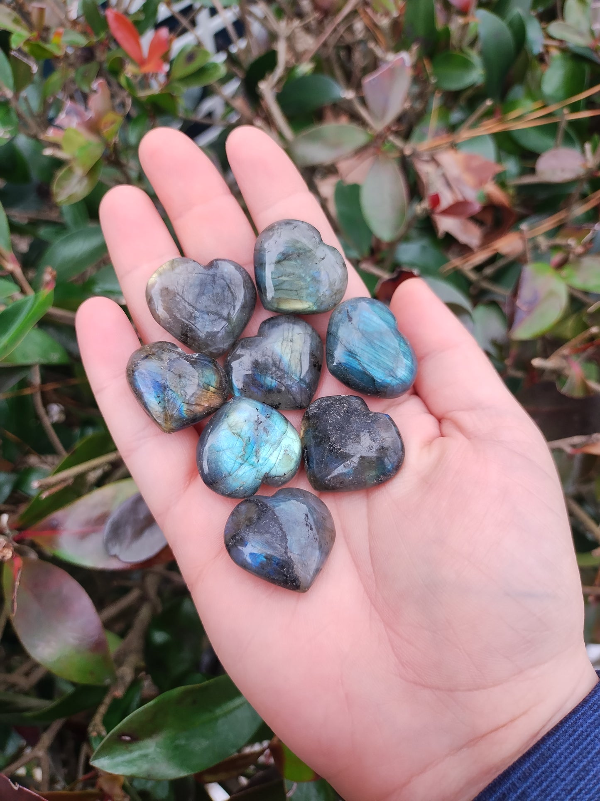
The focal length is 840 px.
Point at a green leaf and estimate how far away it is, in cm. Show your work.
Pixel: (180, 732)
Endpoints: (92, 764), (251, 706)
Span in pixels = √((251 - 92)² + (764 - 706)²) = 169 px
Real span ≈ 4.8 cm
Depth = focal length · real span / span in pixels = 840 · 4.8 / 169 = 23.9 cm
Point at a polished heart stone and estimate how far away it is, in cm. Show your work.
Pixel: (282, 537)
Endpoints: (225, 532), (333, 542)
Span in pixels = √((333 - 225)² + (542 - 532)²) = 108 px
Real span ≈ 3.1 cm
Depth = focal length · real span / span in pixels = 840 · 3.1 / 108 = 24.1 cm
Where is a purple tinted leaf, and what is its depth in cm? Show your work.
Pixel: (388, 89)
Endpoints: (377, 126), (402, 53)
Span in pixels = √((402 - 377)² + (126 - 53)²) = 77 px
Real span ≈ 2.5 cm
Depth = focal length · real span / span in pixels = 840 · 2.5 / 77 = 27.3 cm
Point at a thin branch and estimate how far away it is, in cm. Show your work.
Pixel: (76, 470)
Endpoints: (33, 487), (120, 454)
Span in pixels = √((120 - 33)² + (487 - 454)²) = 93 px
Real span ≈ 2.7 cm
Depth = focal length · real span / span in pixels = 840 · 2.7 / 93 = 24.4 cm
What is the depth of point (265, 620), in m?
0.233
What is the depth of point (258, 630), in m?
0.232
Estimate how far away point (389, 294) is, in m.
0.282
